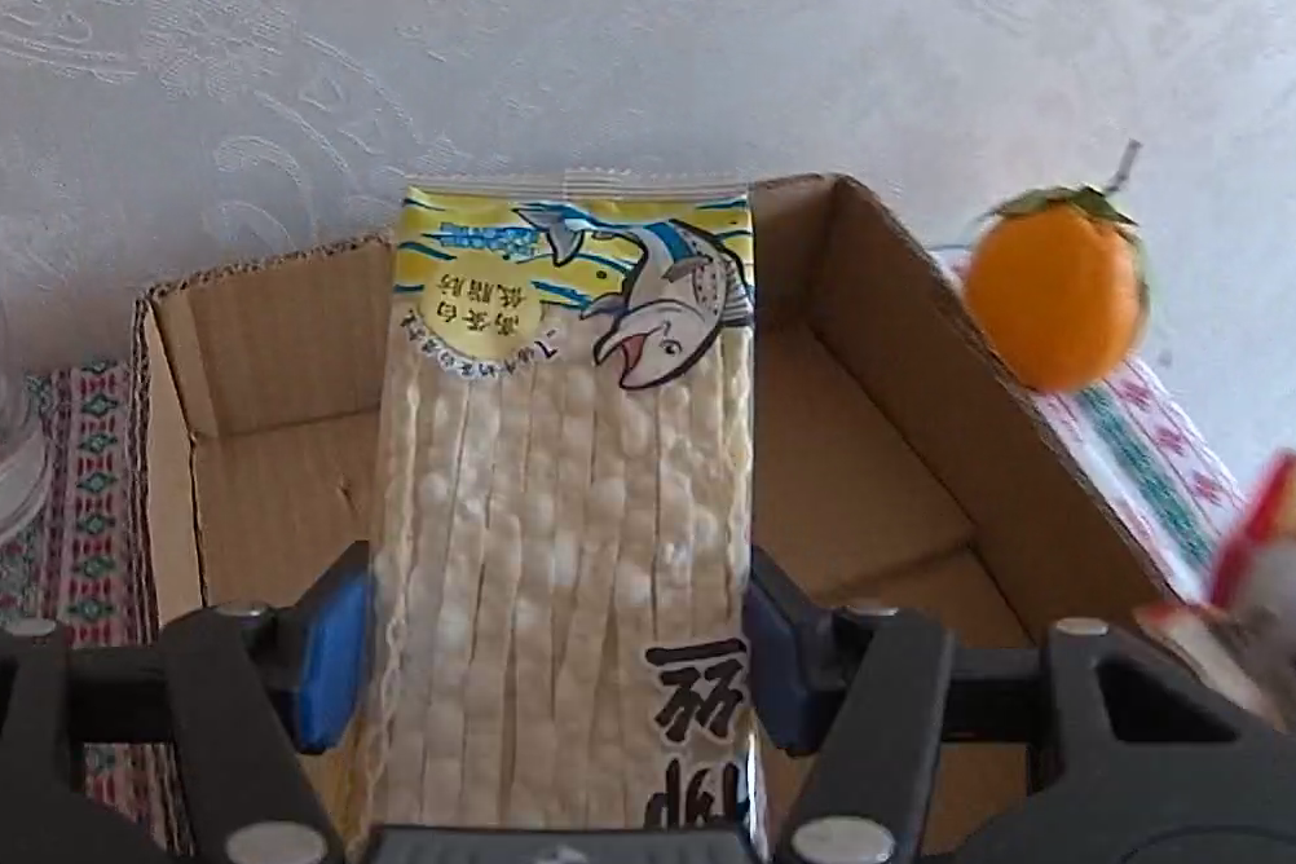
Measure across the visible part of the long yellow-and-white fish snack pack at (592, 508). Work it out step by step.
Real size ~ 5.4 cm
Opposite edges: (379, 507), (751, 510)
Apparent size = sqrt((751 - 379)**2 + (510 - 507)**2) = 372 px
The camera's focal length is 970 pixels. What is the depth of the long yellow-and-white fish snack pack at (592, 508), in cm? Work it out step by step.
Depth = focal length * real size / apparent size = 970 * 5.4 / 372 = 14.1 cm
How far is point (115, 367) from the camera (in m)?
0.349
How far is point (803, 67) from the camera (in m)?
0.352
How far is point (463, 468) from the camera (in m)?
0.143
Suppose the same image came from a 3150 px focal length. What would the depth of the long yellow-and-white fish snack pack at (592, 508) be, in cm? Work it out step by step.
Depth = focal length * real size / apparent size = 3150 * 5.4 / 372 = 45.7 cm
